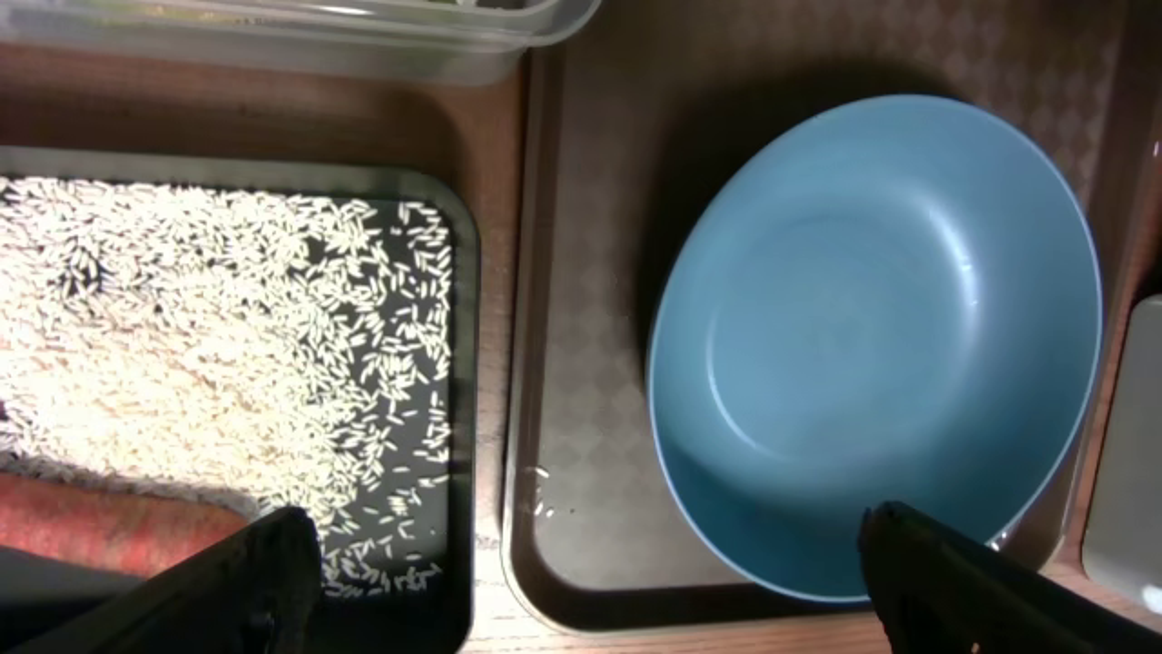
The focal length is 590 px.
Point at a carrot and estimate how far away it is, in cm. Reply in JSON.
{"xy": [131, 535], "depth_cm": 20.5}
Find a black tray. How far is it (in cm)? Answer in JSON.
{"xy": [422, 624], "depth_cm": 24.7}
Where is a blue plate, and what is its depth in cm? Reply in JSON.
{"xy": [877, 336], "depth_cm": 28.0}
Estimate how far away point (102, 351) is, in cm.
21.2
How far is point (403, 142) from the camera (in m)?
0.22
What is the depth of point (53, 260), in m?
0.20
